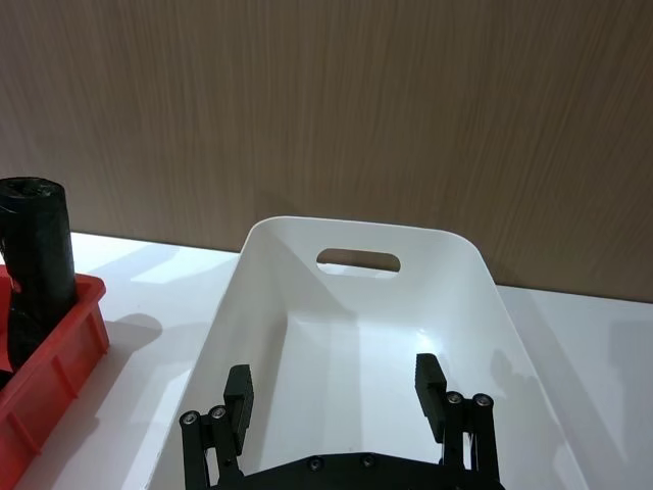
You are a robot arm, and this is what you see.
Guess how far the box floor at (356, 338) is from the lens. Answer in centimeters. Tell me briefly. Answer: It's about 39.9 cm away.
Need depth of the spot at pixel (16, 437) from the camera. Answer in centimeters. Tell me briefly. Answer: The depth is 26.5 cm.
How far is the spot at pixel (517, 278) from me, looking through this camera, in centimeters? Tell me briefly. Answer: I'd say 48.8 cm.
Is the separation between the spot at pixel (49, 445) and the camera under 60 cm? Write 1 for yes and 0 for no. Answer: 1
